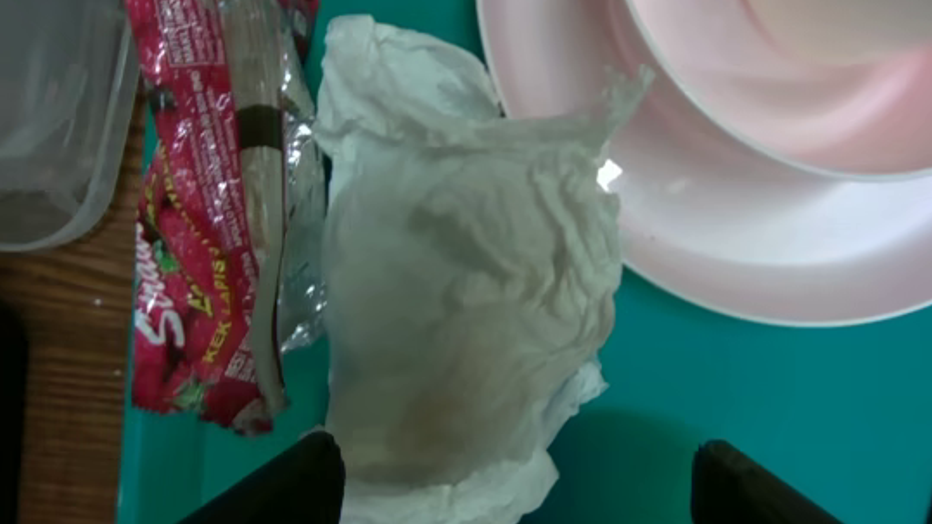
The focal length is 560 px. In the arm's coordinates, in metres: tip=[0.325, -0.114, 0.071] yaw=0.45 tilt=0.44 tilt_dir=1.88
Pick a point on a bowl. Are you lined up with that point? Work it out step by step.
Bowl: pixel (896, 118)
Going straight down, the gripper lands at: (507, 416)
Error right in the picture ≈ 0.112 m
Error up in the picture ≈ 0.075 m
Picture right, in the arm's axes = (cos(yaw), sin(yaw)) = (cos(0.45), sin(0.45)) = (0.900, 0.435)
Picture up, in the arm's axes = (-sin(yaw), cos(yaw)) = (-0.435, 0.900)
Move = error right · picture right + error up · picture up = 0.112 · (0.900, 0.435) + 0.075 · (-0.435, 0.900) = (0.068, 0.116) m
Target = tip + move = (0.325, -0.114) + (0.068, 0.116) = (0.393, 0.002) m
Length of the move = √(0.068² + 0.116²) = 0.134 m
Lined up (within 0.02 m)? 0.134 ≥ 0.02, so no
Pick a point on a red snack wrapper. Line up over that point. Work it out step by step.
Red snack wrapper: pixel (210, 229)
Going straight down, the gripper lands at: (507, 416)
Error right in the picture ≈ -0.069 m
Error up in the picture ≈ 0.040 m
Picture right, in the arm's axes = (cos(yaw), sin(yaw)) = (cos(0.45), sin(0.45)) = (0.900, 0.435)
Picture up, in the arm's axes = (-sin(yaw), cos(yaw)) = (-0.435, 0.900)
Move = error right · picture right + error up · picture up = -0.069 · (0.900, 0.435) + 0.040 · (-0.435, 0.900) = (-0.080, 0.006) m
Target = tip + move = (0.325, -0.114) + (-0.080, 0.006) = (0.245, -0.108) m
Length of the move = √((-0.080)² + 0.006²) = 0.080 m
Lined up before the move (within 0.02 m)? 0.080 ≥ 0.02, so no
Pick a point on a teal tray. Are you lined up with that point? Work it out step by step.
Teal tray: pixel (832, 400)
Going straight down, the gripper lands at: (507, 416)
Error right in the picture ≈ 0.105 m
Error up in the picture ≈ -0.010 m (measured in the arm's xy plane; from this camera angle, the point appears above the landing spot)
Picture right, in the arm's axes = (cos(yaw), sin(yaw)) = (cos(0.45), sin(0.45)) = (0.900, 0.435)
Picture up, in the arm's axes = (-sin(yaw), cos(yaw)) = (-0.435, 0.900)
Move = error right · picture right + error up · picture up = 0.105 · (0.900, 0.435) + (-0.010) · (-0.435, 0.900) = (0.099, 0.037) m
Target = tip + move = (0.325, -0.114) + (0.099, 0.037) = (0.424, -0.077) m
Length of the move = √(0.099² + 0.037²) = 0.106 m
Lined up (within 0.02 m)? 0.106 ≥ 0.02, so no
